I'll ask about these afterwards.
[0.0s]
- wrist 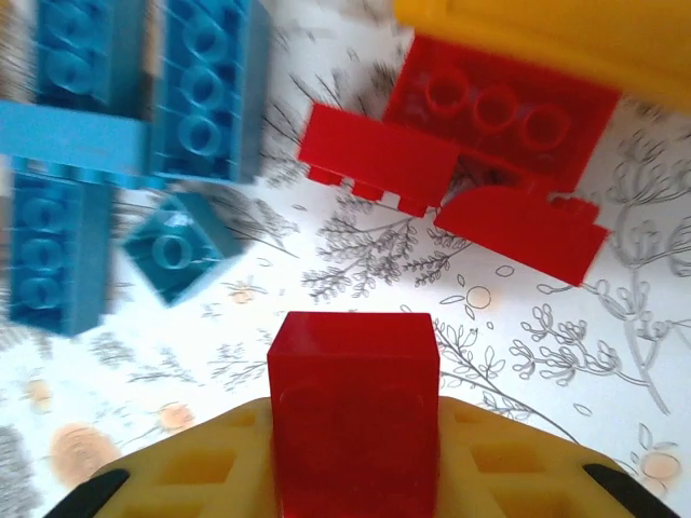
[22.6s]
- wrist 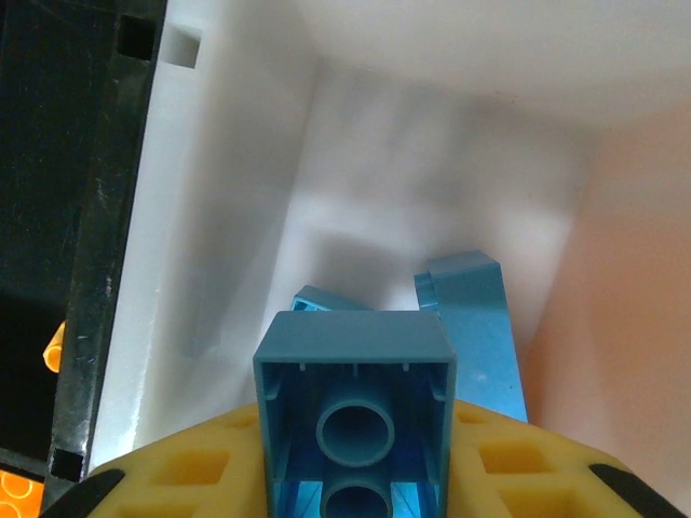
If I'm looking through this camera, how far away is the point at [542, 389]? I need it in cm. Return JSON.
{"answer_cm": 14.3}
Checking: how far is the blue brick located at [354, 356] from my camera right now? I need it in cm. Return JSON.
{"answer_cm": 6.6}
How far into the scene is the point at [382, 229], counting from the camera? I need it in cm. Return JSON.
{"answer_cm": 15.1}
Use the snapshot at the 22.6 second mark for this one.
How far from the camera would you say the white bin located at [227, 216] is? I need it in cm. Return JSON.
{"answer_cm": 10.3}
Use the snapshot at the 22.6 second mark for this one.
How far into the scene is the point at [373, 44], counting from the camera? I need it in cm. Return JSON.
{"answer_cm": 12.8}
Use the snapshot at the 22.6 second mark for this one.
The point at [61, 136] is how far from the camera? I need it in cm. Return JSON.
{"answer_cm": 15.9}
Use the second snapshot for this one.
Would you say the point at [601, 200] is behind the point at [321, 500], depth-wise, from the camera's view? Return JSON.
{"answer": true}
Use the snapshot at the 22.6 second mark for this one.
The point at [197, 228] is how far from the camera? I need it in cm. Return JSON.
{"answer_cm": 9.0}
